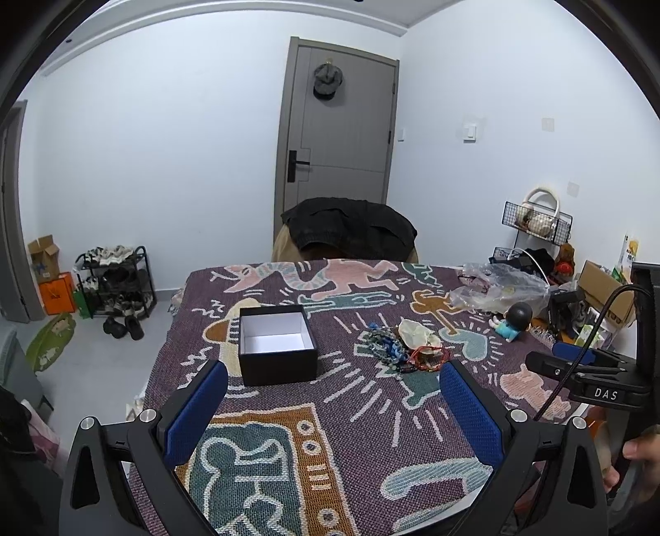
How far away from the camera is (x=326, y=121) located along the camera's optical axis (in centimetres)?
154.8

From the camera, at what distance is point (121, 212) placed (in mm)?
1346

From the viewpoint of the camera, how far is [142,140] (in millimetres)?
1188

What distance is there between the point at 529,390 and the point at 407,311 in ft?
1.032

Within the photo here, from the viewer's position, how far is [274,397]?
1.019 ft

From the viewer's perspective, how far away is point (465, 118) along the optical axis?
1.018m

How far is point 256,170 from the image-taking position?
159.1 cm

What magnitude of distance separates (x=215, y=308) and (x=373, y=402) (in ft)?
1.171

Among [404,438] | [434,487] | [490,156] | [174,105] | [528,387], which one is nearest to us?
[434,487]

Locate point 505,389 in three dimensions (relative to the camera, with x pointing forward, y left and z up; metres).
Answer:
(0.329, -0.291, -0.172)

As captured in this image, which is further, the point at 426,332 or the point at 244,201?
the point at 244,201

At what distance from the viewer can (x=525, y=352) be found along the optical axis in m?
0.412

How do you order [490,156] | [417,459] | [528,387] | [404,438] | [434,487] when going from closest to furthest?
[434,487] < [417,459] < [404,438] < [528,387] < [490,156]

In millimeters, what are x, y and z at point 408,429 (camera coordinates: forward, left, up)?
(277, -97, -182)

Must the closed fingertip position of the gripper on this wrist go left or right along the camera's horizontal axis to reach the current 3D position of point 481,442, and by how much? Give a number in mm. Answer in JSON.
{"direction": "right", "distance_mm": 55}

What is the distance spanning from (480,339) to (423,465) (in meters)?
0.324

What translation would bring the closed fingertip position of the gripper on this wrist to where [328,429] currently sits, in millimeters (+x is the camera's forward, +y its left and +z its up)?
(142, 5, -137)

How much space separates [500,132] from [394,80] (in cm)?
117.5

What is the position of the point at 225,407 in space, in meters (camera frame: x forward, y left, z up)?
(0.279, 0.137, -0.156)

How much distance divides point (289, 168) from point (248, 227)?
51.9 cm

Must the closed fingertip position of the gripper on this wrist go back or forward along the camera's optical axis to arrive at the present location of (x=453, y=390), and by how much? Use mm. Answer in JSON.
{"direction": "back", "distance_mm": 31}

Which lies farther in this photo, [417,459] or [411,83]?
[411,83]

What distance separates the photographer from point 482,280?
1.944ft

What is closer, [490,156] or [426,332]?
[426,332]

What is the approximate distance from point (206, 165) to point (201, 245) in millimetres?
592

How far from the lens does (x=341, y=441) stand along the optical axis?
0.257 metres

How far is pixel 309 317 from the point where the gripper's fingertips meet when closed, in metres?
0.365
